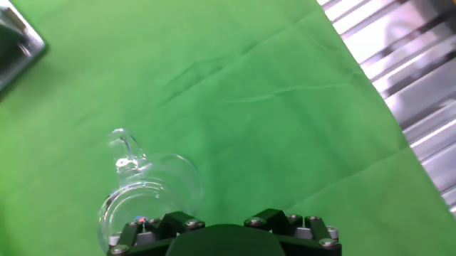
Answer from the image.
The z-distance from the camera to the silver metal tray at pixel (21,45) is three hundred ninety-seven millimetres.
